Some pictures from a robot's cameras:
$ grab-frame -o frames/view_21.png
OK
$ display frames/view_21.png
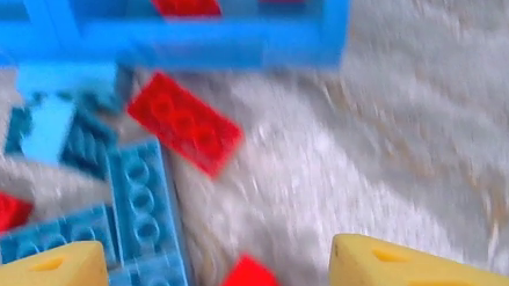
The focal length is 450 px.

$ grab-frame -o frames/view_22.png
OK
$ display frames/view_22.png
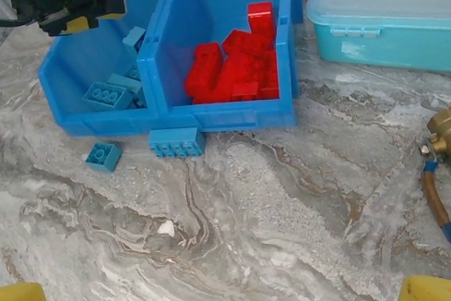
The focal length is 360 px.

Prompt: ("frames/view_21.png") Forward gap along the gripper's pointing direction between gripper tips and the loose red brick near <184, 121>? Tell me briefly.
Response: Something like 158 mm.

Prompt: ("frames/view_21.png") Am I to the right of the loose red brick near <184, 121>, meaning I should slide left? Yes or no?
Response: yes

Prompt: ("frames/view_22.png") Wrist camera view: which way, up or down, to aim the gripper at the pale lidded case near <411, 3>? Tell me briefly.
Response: Up in the wrist-cam view.

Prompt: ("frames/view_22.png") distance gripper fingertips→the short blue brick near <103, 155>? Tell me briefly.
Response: Around 399 mm to the short blue brick near <103, 155>.

